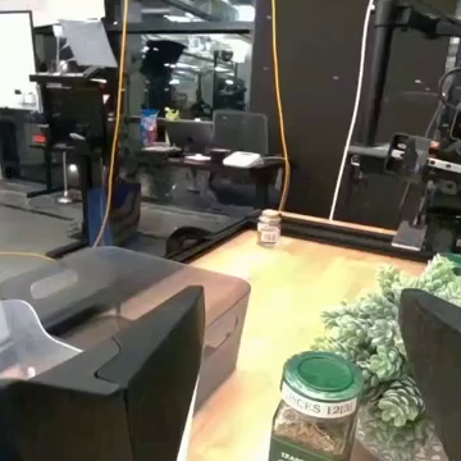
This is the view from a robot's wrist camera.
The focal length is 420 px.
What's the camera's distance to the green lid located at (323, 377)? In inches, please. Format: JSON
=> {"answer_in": 9.0}
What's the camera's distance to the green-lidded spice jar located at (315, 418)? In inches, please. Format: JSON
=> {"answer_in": 8.7}
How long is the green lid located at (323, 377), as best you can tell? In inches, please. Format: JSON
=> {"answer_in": 1.7}
